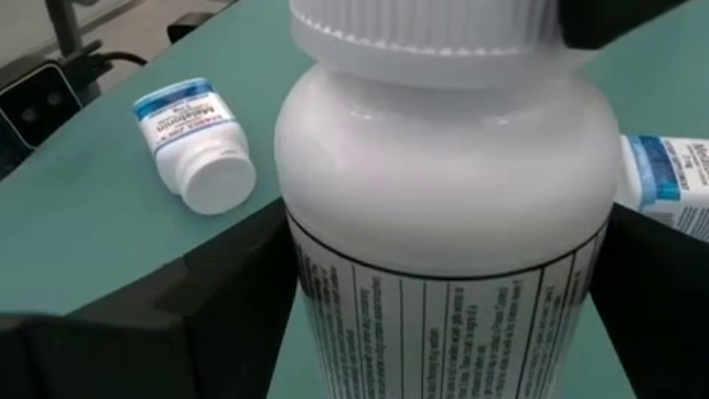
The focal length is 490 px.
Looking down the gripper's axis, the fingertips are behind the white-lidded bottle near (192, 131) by 6.1 inches.
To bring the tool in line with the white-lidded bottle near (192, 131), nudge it left.
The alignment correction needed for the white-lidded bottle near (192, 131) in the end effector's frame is 4.7 inches to the left and 1.6 inches down.
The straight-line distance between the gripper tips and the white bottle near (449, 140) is 1.7 inches.
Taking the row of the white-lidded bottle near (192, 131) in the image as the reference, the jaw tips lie below it.
